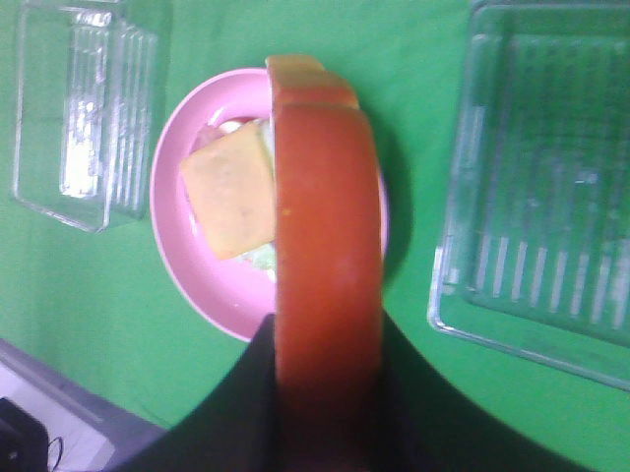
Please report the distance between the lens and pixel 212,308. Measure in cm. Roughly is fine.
41 cm

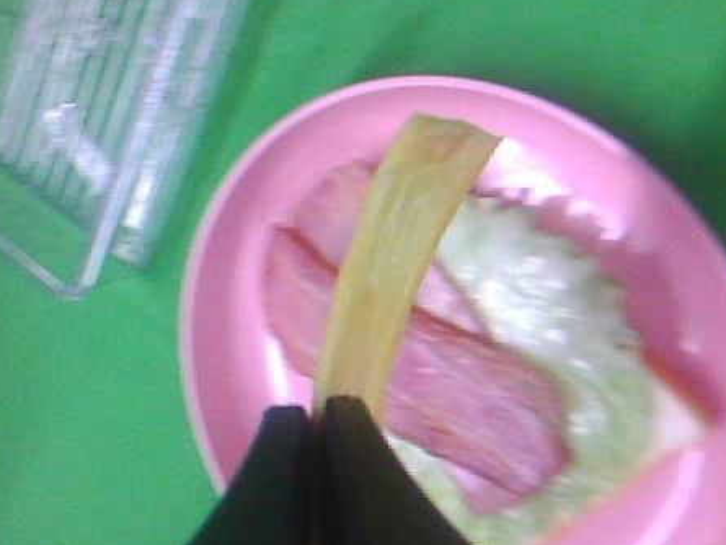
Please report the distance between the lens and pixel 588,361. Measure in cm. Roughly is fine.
26 cm

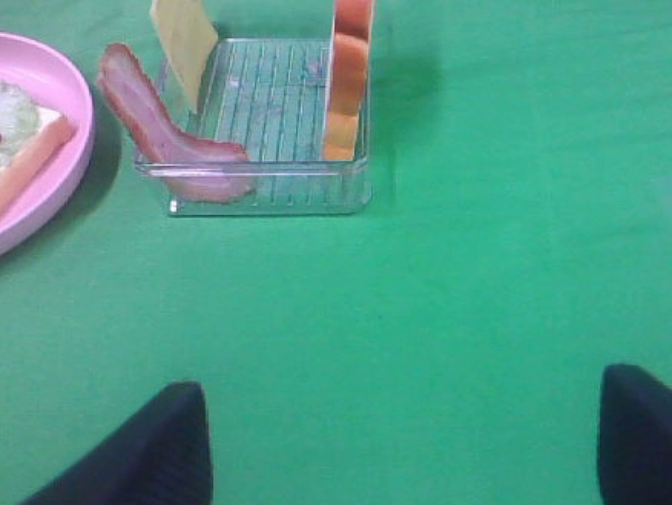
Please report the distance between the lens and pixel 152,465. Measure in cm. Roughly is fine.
10 cm

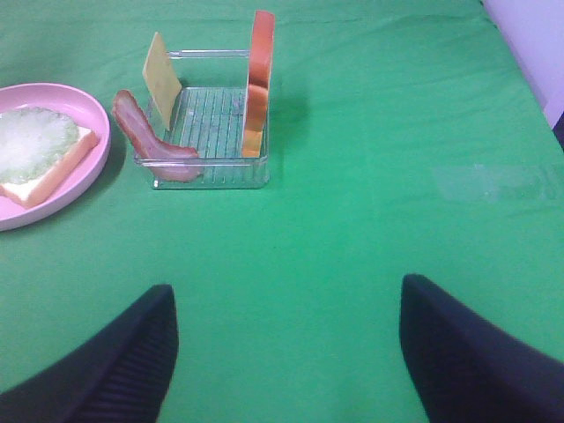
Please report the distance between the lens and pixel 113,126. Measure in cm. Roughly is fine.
52 cm

